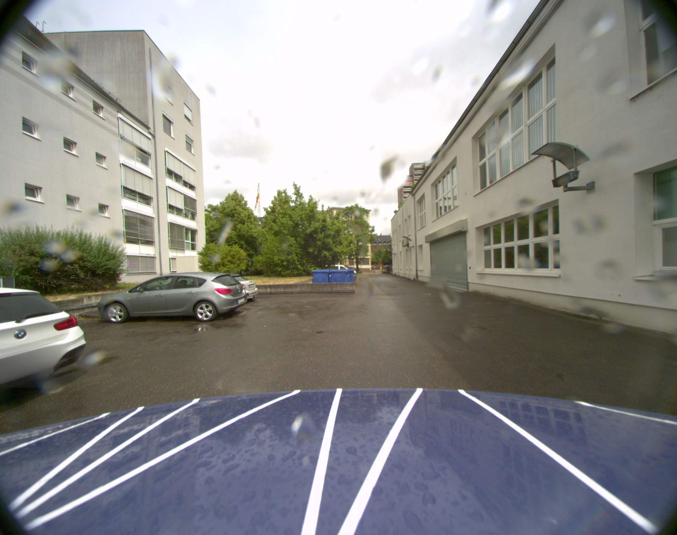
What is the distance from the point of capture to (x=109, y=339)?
5.99 metres

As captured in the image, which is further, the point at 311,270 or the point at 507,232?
the point at 311,270

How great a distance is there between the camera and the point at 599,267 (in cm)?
550

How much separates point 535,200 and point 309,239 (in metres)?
18.0

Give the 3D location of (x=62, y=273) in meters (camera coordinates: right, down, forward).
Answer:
(-9.71, 0.11, 8.31)

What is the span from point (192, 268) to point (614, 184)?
16.4 metres

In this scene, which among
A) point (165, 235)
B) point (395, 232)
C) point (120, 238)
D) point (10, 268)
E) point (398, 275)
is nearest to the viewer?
point (10, 268)

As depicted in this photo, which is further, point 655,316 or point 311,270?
point 311,270

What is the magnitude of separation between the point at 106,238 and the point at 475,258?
2127 cm

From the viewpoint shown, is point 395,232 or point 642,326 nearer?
point 642,326

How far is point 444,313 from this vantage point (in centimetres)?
764

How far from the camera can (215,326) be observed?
7048mm

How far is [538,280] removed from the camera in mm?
7439

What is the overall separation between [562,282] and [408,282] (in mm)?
15434

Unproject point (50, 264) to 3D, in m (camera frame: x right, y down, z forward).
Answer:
(-9.88, -0.20, 8.12)

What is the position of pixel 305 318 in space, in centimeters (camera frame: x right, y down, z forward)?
(-110, 157, 770)

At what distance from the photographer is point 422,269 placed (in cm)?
2242

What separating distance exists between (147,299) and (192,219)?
2038 centimetres

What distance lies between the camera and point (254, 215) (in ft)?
123

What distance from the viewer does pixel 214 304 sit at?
6.96 meters

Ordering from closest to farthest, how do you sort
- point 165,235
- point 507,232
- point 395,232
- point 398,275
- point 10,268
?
point 10,268 < point 507,232 < point 165,235 < point 398,275 < point 395,232

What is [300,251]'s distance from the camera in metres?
20.7

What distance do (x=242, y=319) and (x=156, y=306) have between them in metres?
2.40
